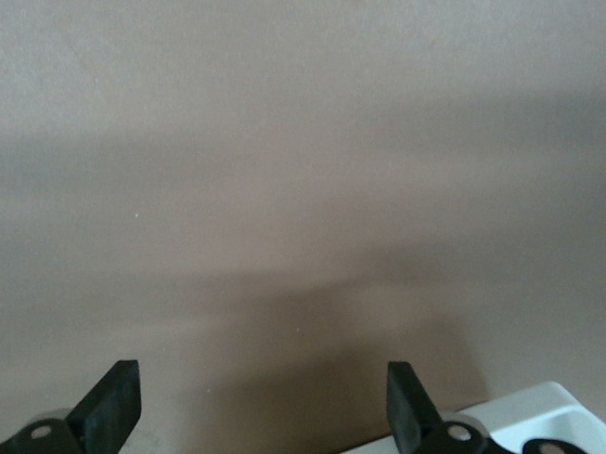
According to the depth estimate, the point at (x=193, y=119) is 23.8 centimeters from the camera.
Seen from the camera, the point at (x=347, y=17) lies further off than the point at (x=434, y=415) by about 10.8 centimeters.
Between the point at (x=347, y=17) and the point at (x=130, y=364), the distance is 20.0 centimeters.
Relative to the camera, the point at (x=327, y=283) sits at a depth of 27.8 centimeters.
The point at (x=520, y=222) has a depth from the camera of 27.3 centimeters.
